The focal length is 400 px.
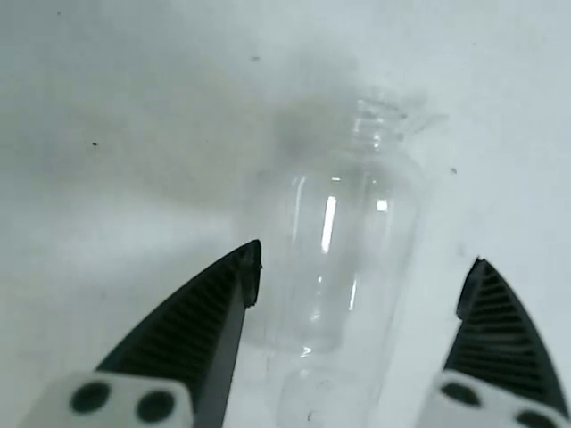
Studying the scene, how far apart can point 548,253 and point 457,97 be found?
0.08 metres

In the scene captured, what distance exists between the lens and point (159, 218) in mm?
142

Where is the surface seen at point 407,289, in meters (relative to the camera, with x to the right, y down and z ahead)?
(0.046, 0.031, 0.164)

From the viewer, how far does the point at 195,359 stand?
0.290ft

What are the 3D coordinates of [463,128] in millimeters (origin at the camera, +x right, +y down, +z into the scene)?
(61, -31, 144)

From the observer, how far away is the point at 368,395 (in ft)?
0.59

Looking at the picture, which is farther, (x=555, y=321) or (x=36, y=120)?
(x=555, y=321)

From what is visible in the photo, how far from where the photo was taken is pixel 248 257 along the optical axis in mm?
128

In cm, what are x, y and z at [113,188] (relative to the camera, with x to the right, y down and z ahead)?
(-6.1, -0.9, 13.7)

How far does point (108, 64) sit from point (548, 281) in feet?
0.61

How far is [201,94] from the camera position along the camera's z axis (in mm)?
130

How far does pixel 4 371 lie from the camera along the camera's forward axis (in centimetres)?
15.3

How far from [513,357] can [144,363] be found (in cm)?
7.7

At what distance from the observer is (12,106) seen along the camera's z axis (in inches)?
4.94

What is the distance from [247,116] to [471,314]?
0.09 meters

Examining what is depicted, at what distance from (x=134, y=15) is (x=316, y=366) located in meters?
0.15

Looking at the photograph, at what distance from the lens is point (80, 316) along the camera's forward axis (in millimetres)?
150

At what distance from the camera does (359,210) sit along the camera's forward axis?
0.15m

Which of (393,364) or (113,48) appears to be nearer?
(113,48)

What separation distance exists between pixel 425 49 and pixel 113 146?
10.7cm

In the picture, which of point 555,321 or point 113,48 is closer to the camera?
point 113,48
